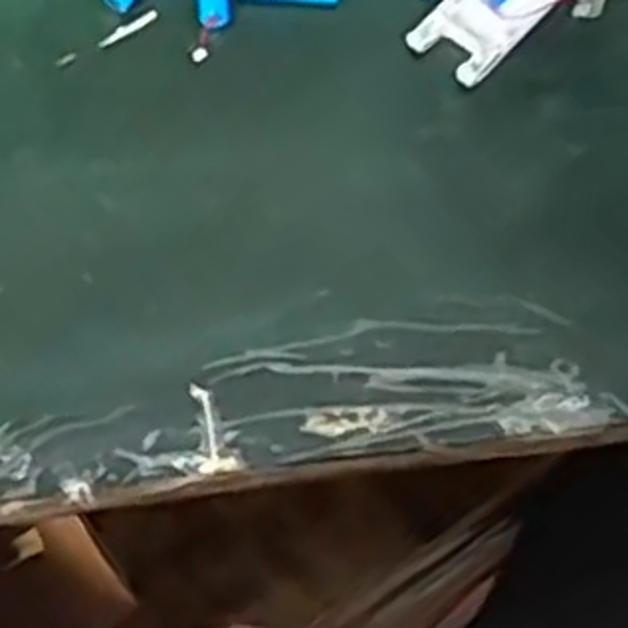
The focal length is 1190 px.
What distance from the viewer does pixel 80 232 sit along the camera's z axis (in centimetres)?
52.7

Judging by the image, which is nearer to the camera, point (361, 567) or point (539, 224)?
point (539, 224)

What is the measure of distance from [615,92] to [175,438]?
270 millimetres

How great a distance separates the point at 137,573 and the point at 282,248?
2.375ft

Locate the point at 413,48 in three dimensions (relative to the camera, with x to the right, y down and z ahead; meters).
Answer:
(0.047, -0.127, 0.580)

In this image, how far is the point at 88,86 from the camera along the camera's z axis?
1.867 ft

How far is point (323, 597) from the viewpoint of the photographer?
3.918 ft

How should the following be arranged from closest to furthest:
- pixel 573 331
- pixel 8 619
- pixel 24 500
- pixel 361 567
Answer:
pixel 24 500 → pixel 573 331 → pixel 8 619 → pixel 361 567

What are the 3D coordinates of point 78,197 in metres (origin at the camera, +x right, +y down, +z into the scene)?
(-0.107, -0.053, 0.534)

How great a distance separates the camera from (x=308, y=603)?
1.192 m

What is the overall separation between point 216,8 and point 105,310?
16.7cm

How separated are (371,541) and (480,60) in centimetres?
71.1

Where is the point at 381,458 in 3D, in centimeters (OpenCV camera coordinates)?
(2.8, 6.0, 50.2)

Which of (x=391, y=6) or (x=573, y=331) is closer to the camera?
(x=573, y=331)

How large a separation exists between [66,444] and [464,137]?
23.1 centimetres

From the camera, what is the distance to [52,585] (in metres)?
0.750

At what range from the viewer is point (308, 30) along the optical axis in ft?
1.906

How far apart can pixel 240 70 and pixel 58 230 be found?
12.1 cm

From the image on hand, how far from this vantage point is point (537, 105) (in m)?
0.576

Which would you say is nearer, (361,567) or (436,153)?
(436,153)

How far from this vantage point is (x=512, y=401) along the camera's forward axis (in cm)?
51.2

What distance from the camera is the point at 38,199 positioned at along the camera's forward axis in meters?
0.532

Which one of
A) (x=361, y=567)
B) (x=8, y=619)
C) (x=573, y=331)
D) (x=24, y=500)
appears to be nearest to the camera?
(x=24, y=500)
